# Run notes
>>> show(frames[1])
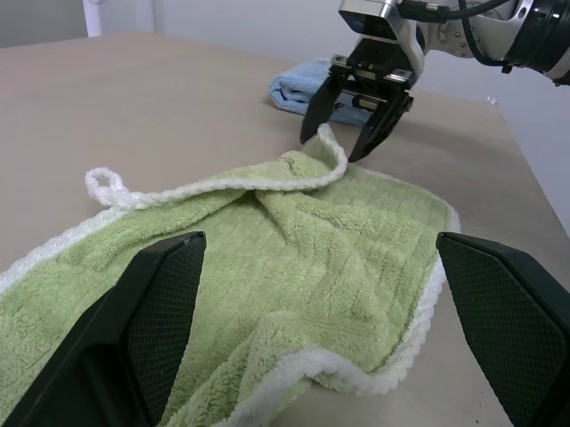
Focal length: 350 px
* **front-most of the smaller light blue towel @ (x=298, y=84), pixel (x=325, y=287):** pixel (x=325, y=287)
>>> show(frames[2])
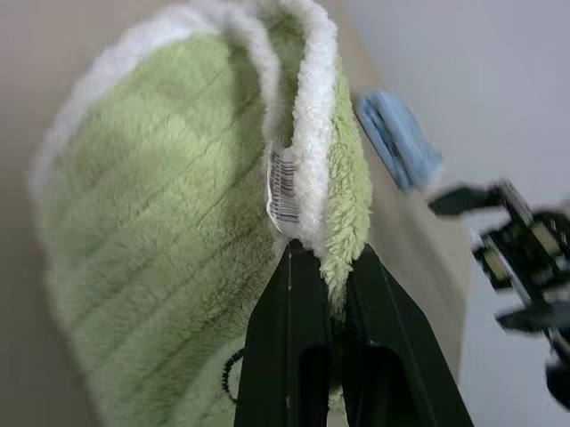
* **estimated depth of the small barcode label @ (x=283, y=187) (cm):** 9.0
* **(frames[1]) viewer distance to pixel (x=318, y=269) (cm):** 20.2
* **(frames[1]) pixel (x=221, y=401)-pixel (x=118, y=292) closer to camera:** pixel (x=118, y=292)
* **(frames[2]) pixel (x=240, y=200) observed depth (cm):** 10.8
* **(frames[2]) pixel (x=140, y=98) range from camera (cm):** 11.6
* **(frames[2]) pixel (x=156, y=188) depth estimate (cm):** 10.6
